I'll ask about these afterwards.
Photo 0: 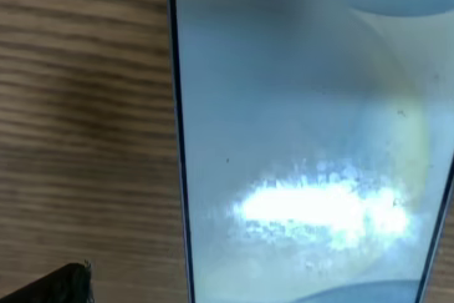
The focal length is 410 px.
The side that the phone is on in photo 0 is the right.
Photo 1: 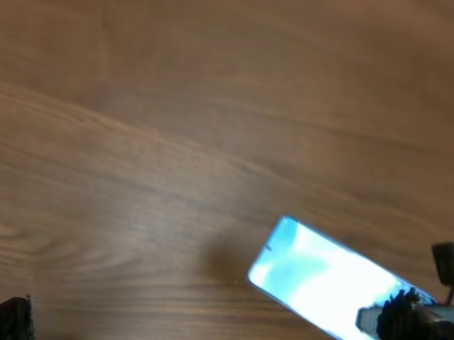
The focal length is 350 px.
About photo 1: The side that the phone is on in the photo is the right.
